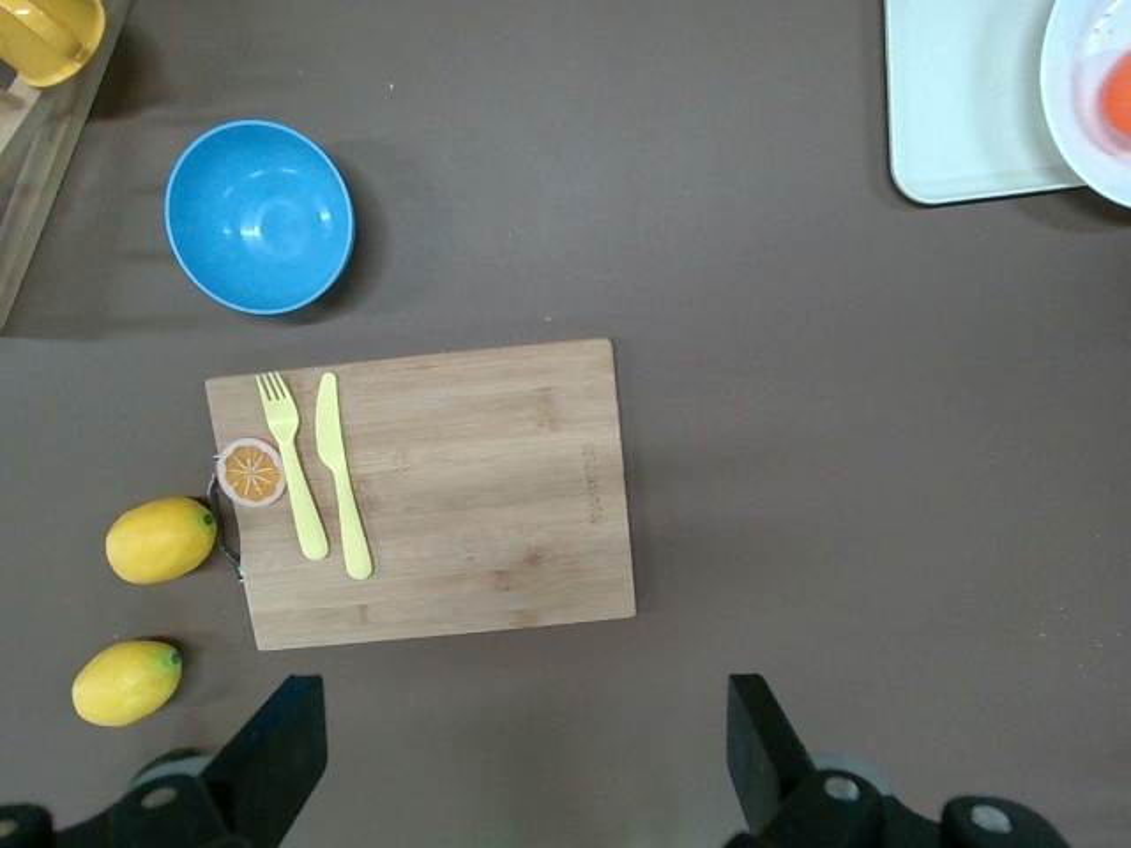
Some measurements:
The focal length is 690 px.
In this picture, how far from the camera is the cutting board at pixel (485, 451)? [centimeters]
55.9 centimeters
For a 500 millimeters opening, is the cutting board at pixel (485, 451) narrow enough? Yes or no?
yes
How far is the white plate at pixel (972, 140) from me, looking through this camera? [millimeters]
533 millimeters
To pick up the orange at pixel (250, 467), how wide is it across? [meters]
0.054 meters
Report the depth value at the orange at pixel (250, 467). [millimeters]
555 millimeters
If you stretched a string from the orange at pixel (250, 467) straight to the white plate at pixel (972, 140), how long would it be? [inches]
24.9 inches
